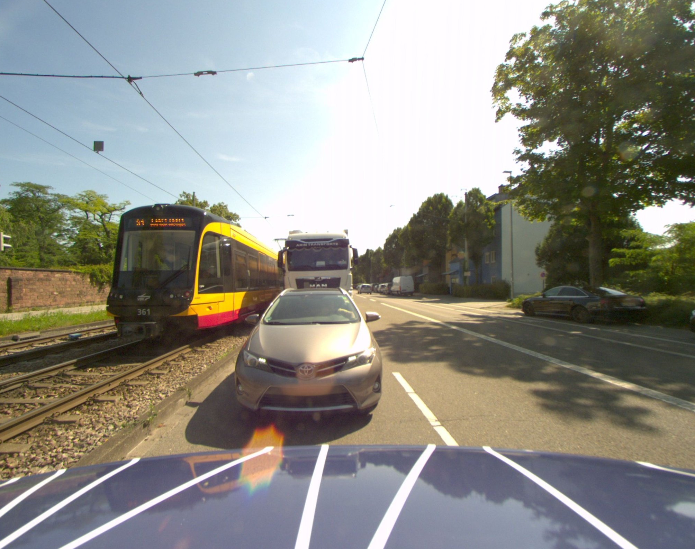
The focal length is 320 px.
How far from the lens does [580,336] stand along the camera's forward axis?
10.1m

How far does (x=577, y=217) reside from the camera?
16.3 m

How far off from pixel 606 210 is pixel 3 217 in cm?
4203

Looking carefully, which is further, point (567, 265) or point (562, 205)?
point (567, 265)

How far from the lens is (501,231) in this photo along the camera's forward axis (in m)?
33.7

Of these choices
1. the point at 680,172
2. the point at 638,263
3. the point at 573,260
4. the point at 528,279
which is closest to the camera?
the point at 680,172

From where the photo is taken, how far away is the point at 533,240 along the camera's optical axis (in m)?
33.4

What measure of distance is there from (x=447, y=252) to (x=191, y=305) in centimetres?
4525

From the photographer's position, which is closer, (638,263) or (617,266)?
(638,263)

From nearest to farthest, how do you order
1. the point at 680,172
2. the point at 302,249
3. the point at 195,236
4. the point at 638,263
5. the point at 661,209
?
the point at 195,236, the point at 302,249, the point at 680,172, the point at 661,209, the point at 638,263

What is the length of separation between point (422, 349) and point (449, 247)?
118 feet

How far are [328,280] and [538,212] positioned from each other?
1236cm

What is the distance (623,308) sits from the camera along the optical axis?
38.7 ft

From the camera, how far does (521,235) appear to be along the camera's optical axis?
33.4 metres

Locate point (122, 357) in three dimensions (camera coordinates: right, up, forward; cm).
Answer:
(-429, -157, 559)

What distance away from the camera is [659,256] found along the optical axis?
16.8m

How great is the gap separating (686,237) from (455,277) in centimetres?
2387

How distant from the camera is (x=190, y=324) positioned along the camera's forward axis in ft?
21.2

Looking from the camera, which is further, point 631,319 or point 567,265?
point 567,265

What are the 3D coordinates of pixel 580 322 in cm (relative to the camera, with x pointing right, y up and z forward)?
(888, -186, 1273)

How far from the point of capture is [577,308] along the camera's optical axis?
12.9 metres

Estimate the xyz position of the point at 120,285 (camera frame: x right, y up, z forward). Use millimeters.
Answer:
(-4371, -222, 5716)

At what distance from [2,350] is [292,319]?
26.6ft
